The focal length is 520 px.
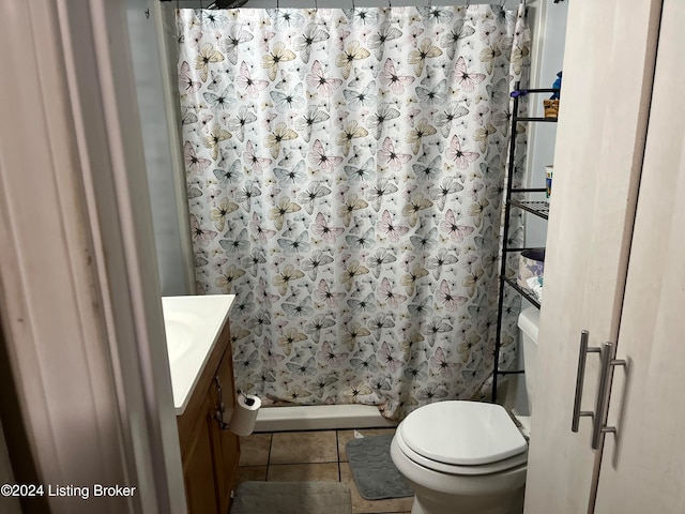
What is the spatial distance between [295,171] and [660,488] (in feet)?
5.74

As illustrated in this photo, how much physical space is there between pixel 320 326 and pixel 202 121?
1.03 m

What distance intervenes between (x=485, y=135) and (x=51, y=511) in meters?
2.03

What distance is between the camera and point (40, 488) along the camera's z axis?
0.47m

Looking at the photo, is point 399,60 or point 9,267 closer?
point 9,267

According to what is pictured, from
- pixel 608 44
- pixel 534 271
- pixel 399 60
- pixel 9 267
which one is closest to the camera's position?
pixel 9 267

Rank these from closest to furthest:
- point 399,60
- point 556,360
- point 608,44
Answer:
point 608,44 → point 556,360 → point 399,60

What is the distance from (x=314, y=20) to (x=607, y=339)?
1.68 metres

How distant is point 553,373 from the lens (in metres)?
1.15

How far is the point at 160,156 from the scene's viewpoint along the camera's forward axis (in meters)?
2.08

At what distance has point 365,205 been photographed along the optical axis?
227cm

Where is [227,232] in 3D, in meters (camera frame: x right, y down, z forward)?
(-0.51, -0.11, 2.29)

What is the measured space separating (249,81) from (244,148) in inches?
10.6

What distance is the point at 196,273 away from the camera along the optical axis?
2.35 metres

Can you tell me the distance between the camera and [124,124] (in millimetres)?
438

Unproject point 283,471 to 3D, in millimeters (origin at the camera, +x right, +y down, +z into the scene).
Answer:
(-249, 900, 2188)

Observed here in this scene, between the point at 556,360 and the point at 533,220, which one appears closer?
the point at 556,360

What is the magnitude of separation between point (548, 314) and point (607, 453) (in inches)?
13.0

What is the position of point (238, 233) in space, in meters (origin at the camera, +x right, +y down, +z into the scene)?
(-0.46, -0.10, 2.30)

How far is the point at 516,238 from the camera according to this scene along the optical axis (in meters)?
2.32

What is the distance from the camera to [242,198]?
2.26 meters

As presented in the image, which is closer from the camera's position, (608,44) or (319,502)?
(608,44)

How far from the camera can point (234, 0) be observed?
2107 mm
